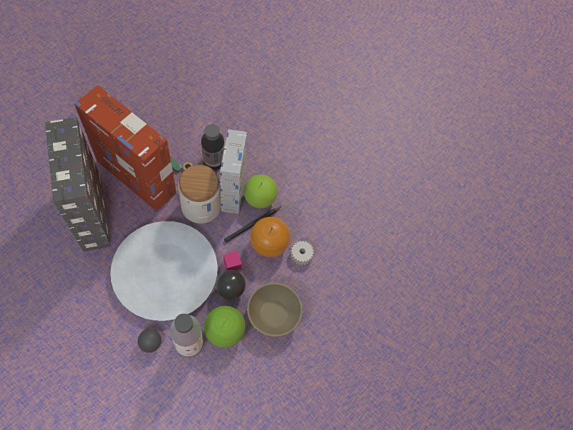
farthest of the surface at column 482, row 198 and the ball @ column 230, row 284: The surface at column 482, row 198.
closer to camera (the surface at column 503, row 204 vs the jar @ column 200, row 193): The jar @ column 200, row 193.
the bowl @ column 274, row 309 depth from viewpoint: 117 cm.
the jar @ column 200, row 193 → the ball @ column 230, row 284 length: 18 cm.
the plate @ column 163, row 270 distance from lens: 118 cm.
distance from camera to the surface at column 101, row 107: 109 cm.
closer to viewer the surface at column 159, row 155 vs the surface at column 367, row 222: The surface at column 159, row 155.
